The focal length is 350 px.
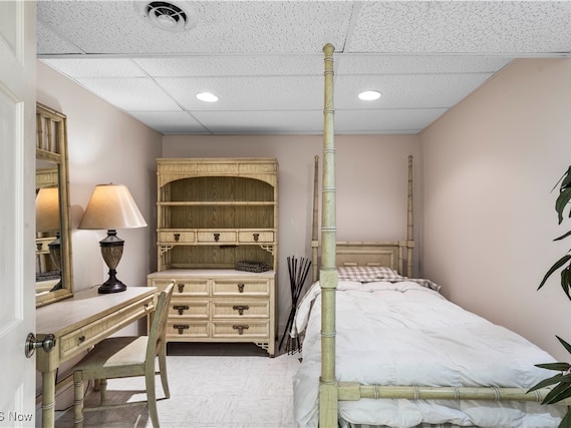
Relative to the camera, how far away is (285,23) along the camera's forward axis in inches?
60.0

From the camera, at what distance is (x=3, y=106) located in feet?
3.00

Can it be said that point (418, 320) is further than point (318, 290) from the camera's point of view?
No

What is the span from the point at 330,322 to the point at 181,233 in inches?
97.6

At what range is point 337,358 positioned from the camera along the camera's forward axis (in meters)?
1.69

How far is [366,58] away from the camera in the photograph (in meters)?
2.13

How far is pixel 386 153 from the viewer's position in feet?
13.0

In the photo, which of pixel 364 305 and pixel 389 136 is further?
pixel 389 136

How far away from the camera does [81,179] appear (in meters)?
2.63

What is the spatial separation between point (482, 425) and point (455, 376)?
0.23 meters

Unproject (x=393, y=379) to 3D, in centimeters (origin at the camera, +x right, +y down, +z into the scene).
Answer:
(49, 75, 160)

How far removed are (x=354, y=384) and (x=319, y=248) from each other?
2375 mm

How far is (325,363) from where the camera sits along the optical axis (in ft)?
5.14

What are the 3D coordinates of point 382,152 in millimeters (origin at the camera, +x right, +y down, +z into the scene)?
(1103, -692, 3977)

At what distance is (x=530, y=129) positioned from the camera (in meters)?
2.04

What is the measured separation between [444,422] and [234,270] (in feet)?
8.60

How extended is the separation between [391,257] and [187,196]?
237 cm

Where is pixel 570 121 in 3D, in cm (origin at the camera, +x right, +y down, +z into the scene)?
(144, -47, 174)

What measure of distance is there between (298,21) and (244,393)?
249 cm

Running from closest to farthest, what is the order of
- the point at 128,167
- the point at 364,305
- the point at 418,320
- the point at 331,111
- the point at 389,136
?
1. the point at 331,111
2. the point at 418,320
3. the point at 364,305
4. the point at 128,167
5. the point at 389,136

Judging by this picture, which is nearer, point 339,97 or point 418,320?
point 418,320

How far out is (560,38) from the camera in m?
1.59

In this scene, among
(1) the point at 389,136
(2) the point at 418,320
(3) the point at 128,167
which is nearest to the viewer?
(2) the point at 418,320
